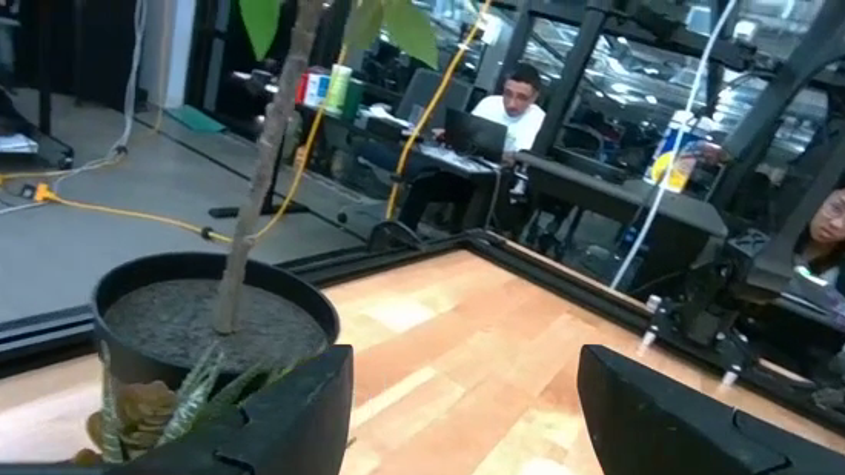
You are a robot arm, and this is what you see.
[request] you're the gripper. is the black plant pot at (134, 363) less than 0.08 m from your fingertips?
(a) Yes
(b) No
[reply] b
